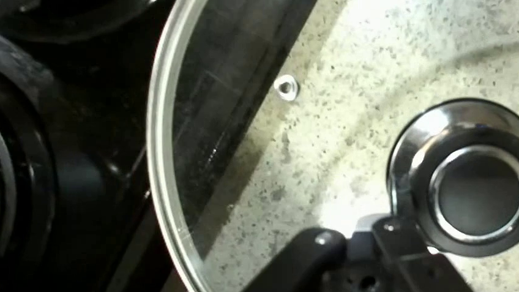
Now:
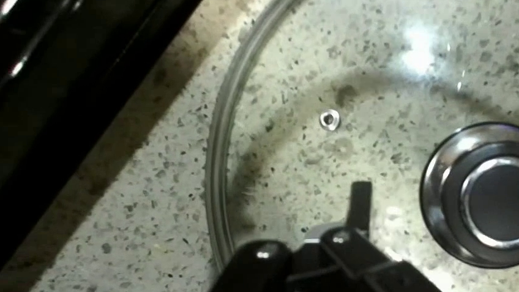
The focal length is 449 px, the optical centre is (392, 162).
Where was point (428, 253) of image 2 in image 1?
hidden
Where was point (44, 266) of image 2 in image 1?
out of view
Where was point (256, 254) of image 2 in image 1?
on the gripper
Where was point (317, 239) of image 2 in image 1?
on the gripper
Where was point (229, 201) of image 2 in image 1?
hidden
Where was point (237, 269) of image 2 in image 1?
on the gripper
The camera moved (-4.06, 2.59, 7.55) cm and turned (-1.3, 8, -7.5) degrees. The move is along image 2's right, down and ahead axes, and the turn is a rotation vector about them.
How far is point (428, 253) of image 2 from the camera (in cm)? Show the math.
In image 1: hidden, so can't triangulate
Depth ~ 22.5 cm
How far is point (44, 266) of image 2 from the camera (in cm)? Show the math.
In image 1: out of view, so can't triangulate
Depth ~ 23.2 cm
